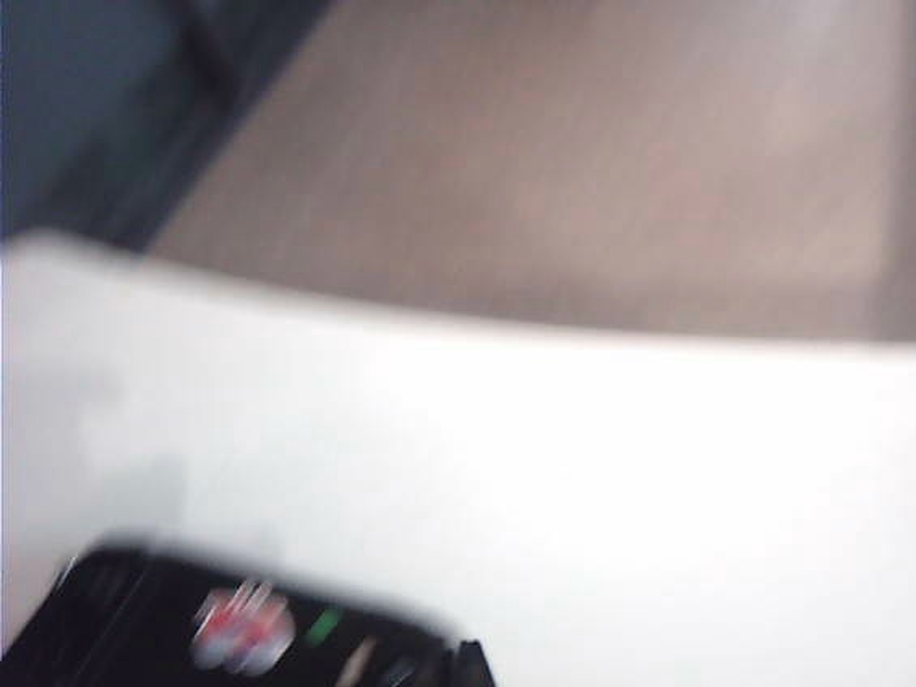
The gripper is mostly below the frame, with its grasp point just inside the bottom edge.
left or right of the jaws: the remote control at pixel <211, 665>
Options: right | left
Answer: left
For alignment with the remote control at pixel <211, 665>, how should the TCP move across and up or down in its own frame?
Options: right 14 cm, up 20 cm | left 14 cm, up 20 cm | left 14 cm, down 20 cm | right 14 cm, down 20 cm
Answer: left 14 cm, down 20 cm
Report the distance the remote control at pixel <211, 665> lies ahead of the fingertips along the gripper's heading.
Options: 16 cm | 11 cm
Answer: 16 cm
